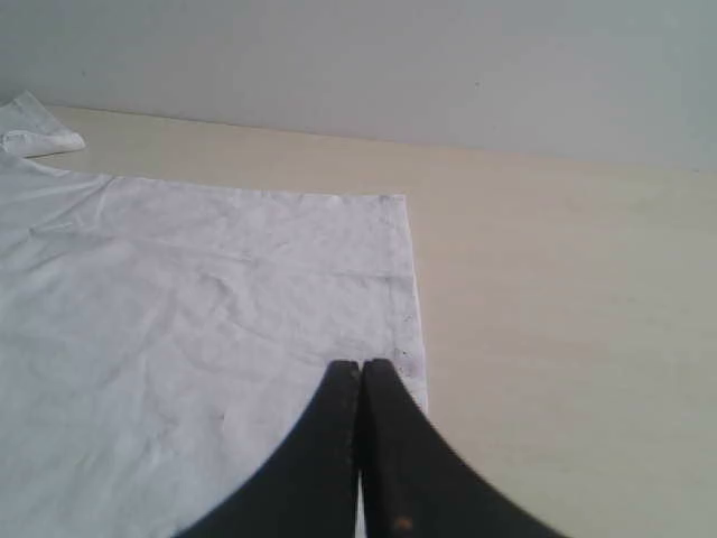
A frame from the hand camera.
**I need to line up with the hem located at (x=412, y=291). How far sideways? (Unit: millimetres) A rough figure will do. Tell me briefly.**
48mm to the right to line up with the hem located at (x=412, y=291).

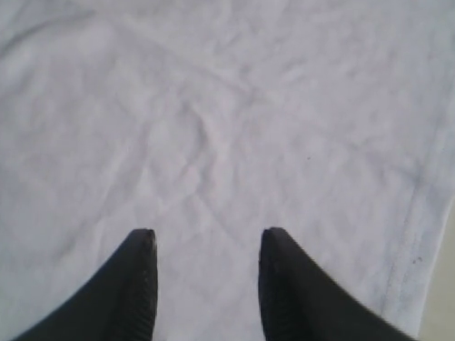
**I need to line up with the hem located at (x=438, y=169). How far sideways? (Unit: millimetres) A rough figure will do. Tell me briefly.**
138mm to the right to line up with the hem located at (x=438, y=169).

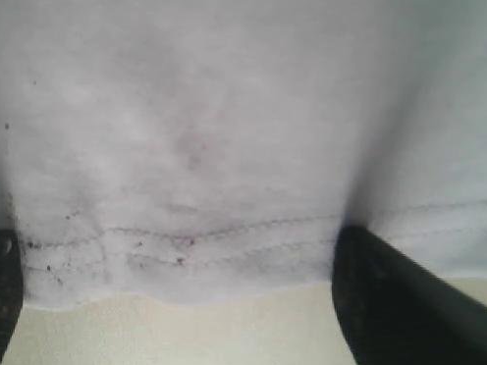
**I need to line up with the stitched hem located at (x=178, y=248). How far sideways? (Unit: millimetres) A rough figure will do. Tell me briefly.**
1mm to the right to line up with the stitched hem located at (x=178, y=248).

